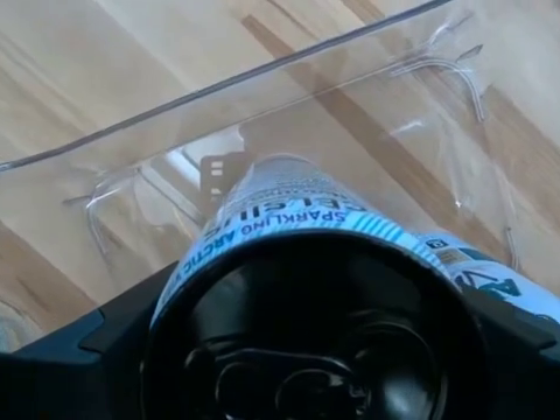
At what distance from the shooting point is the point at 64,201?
21.4 cm

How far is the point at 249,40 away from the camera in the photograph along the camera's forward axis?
0.197 m

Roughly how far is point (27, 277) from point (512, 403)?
0.252 m

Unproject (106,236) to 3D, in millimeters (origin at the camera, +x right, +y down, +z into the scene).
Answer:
(-103, 16, 219)

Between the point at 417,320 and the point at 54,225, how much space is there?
22.0cm

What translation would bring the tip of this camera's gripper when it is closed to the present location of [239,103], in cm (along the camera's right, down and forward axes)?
(-2.7, -7.6, 9.4)

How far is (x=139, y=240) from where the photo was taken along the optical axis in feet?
0.720

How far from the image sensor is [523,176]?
0.694ft

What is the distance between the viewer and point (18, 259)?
0.727 ft

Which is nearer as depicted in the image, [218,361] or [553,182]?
[218,361]

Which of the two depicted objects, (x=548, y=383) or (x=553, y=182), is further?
(x=553, y=182)

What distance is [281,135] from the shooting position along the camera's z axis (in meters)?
0.207

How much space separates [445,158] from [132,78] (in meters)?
0.175

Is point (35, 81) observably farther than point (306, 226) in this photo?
Yes

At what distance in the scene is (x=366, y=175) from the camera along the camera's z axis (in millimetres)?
212

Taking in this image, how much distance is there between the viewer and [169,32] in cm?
19.6

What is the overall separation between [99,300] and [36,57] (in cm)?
14.4

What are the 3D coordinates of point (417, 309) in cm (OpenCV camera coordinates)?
(2.2, 1.6, 6.3)

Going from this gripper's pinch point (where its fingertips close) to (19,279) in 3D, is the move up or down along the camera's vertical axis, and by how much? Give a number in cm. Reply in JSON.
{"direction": "down", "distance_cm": 2.5}

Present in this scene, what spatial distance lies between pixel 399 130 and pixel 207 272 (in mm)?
172

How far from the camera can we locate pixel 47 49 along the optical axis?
0.647 feet

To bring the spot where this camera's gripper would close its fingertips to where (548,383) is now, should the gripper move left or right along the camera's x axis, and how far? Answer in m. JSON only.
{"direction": "right", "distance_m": 0.034}

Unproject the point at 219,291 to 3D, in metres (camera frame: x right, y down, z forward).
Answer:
(-0.010, 0.013, 0.062)

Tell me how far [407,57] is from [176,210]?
5.90 inches

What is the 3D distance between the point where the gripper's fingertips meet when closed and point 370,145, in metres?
0.121
